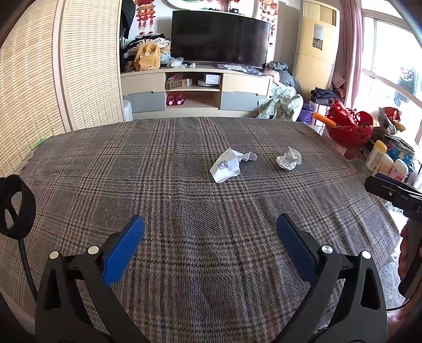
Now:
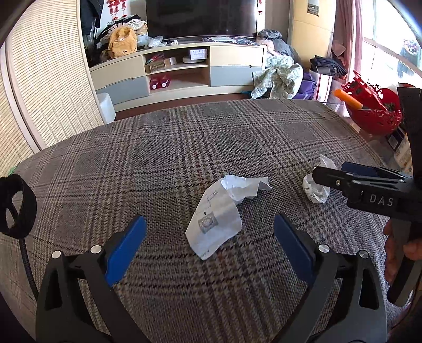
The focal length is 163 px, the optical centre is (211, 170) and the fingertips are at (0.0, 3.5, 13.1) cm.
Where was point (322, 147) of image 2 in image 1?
[296, 148]
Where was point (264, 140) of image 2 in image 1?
[256, 140]
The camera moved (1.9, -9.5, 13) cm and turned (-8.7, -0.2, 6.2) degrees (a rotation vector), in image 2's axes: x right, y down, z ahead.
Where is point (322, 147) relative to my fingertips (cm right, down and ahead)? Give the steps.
Match in image 1: (296, 148)
Lens distortion: large, but it has little effect on this depth
With the camera's turn undone = (296, 148) rotated by (8.7, 0.2, -6.2) degrees = (296, 112)
Shift in y = 112 - 147 = -35 px
Pixels from centre = 112 - 170 = -58 px
Depth = (focal length * move down - pixels from centre * move ahead) / shift = (163 * (-9.5) - (-58) * 13) / (-35) = (-1548.5 - (-754)) / (-35) = -794.5 / (-35) = 22.7 cm
Right of the camera ~ 18.8 cm
Down from the camera ~ -3.8 cm
Offset = (right, down, depth) - fingertips = (18.8, -3.8, 22.7) - (0.0, 3.5, 13.1) = (18.8, -7.3, 9.6) cm
Would closing now pinch that exact spot? no
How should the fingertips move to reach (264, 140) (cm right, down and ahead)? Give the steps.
Match in image 1: (256, 140)
Lens distortion: small
With the camera's turn undone = (256, 140) rotated by (8.7, 0.2, -6.2) degrees = (254, 108)
Shift in y = 108 - 140 = -32 px
Pixels from centre = 108 - 170 = -62 px
Depth = (focal length * move down - pixels from centre * move ahead) / shift = (163 * (-9.5) - (-62) * 13) / (-32) = (-1548.5 - (-806)) / (-32) = -742.5 / (-32) = 23.2 cm
Right of the camera ~ 7.9 cm
Down from the camera ~ -4.4 cm
Offset = (right, down, depth) - fingertips = (7.9, -4.4, 23.2) - (0.0, 3.5, 13.1) = (7.9, -7.9, 10.1) cm
Would closing now pinch that exact spot? no
